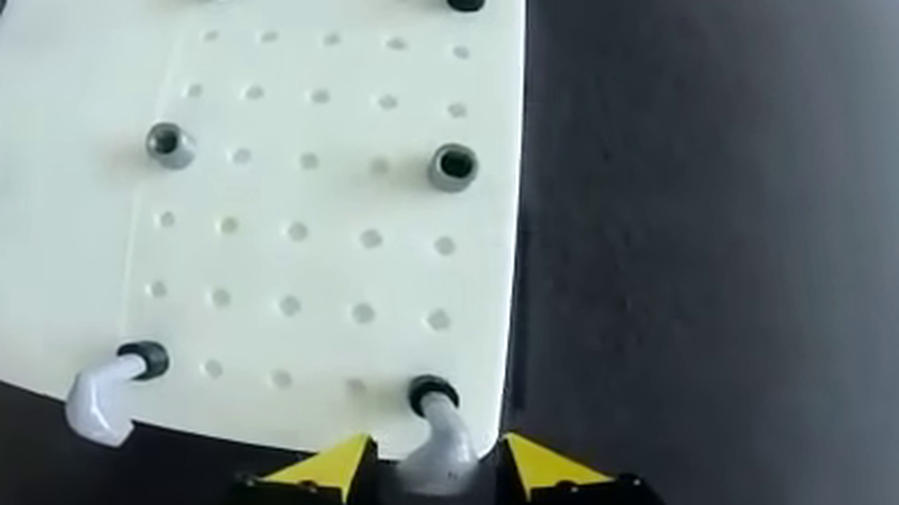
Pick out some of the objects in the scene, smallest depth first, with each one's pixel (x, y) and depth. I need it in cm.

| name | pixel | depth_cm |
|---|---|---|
| black cylindrical cap | [155, 358] | 11.2 |
| gray cylindrical tube | [171, 146] | 11.5 |
| gray cylindrical tube | [451, 167] | 12.9 |

